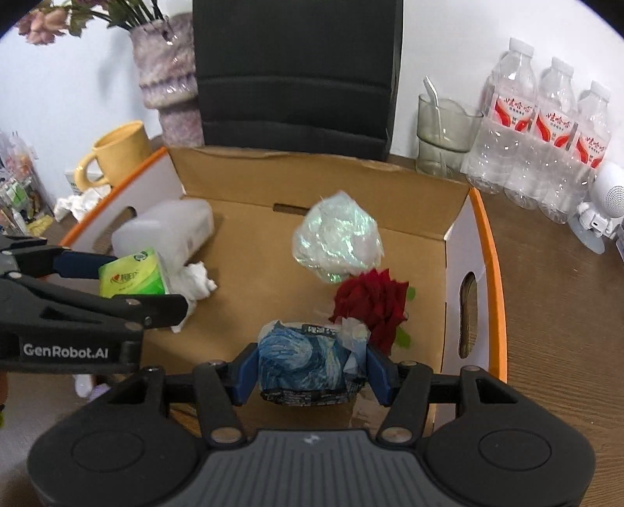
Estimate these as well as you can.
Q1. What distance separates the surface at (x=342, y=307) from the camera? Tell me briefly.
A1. 18.1 cm, roughly.

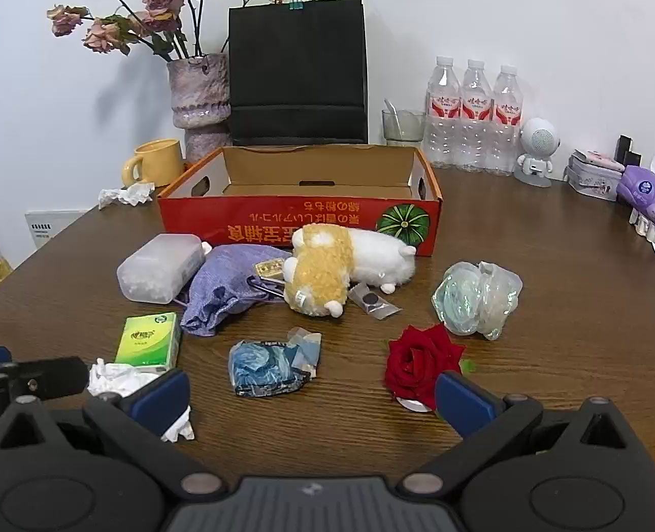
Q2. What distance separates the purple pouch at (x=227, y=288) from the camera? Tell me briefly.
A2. 30.9 cm, roughly.

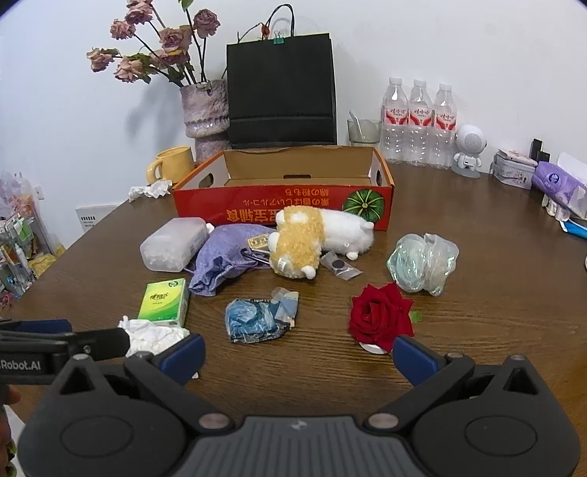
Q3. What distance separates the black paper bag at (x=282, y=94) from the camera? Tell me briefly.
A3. 60.8 cm, roughly.

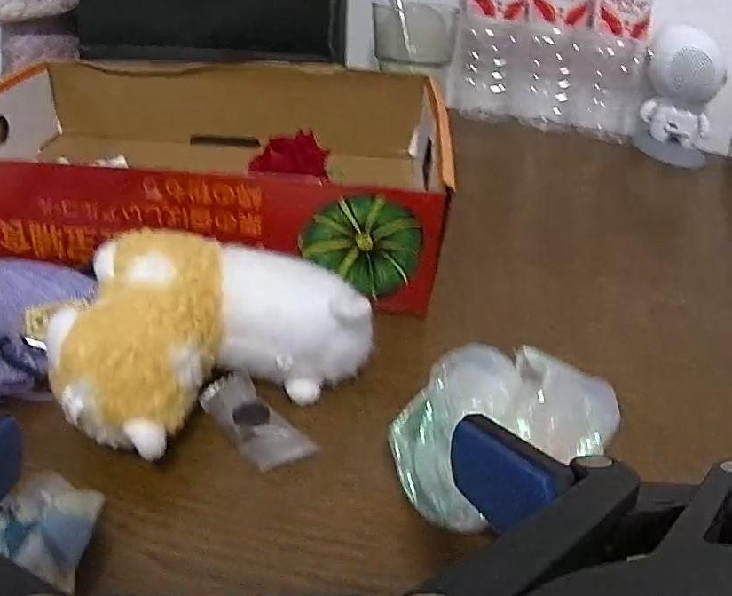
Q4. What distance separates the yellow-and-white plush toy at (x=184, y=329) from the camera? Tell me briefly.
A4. 24.2 cm, roughly.

